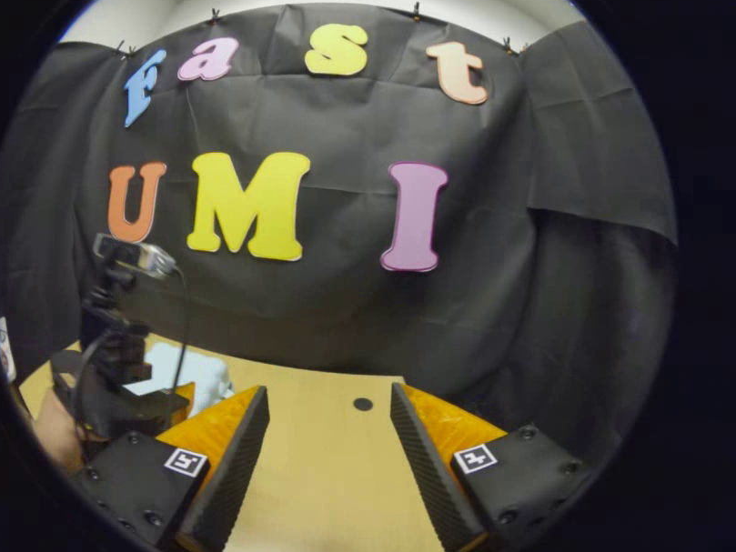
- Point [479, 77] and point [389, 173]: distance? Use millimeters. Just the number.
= 534
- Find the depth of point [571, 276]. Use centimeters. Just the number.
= 80.0
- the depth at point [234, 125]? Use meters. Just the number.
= 0.690
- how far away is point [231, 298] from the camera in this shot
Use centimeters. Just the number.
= 80.7
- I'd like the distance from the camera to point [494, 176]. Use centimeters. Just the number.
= 82.7
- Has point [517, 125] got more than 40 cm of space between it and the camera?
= Yes
